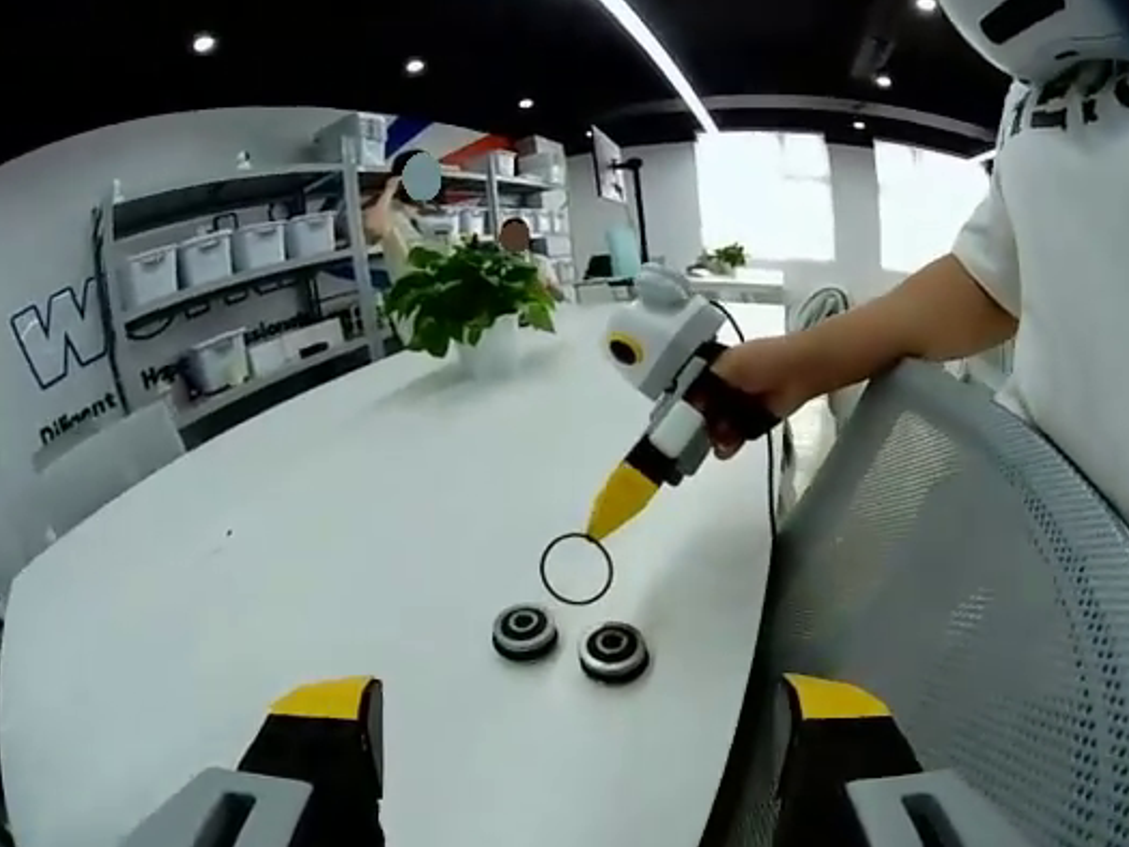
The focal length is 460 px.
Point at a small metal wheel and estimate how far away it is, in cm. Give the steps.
Position in the image: (613, 656)
Edges: (581, 652), (648, 652)
Span in the image = 648 - 581 = 67 px
Physical span ≈ 4.0 cm
Depth = focal length · physical span / span in the image = 460 · 4.0 / 67 = 27.5 cm
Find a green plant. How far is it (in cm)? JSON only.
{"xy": [450, 295], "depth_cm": 83.8}
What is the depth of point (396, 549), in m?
0.398
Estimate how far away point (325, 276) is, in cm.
240.7
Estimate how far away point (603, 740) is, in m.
0.223
